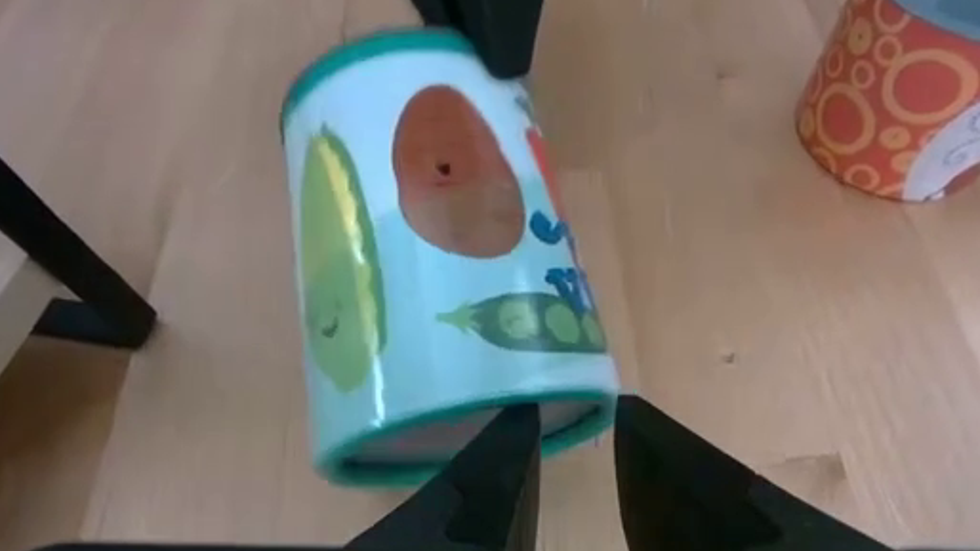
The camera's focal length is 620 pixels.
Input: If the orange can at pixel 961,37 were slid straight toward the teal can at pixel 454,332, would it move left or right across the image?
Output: Left.
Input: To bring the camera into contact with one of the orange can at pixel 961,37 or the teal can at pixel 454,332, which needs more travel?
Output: The orange can.
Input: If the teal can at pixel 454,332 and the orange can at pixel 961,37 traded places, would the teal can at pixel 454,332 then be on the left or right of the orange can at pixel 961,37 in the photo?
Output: Right.
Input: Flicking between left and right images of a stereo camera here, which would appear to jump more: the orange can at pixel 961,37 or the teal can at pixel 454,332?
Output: The teal can.
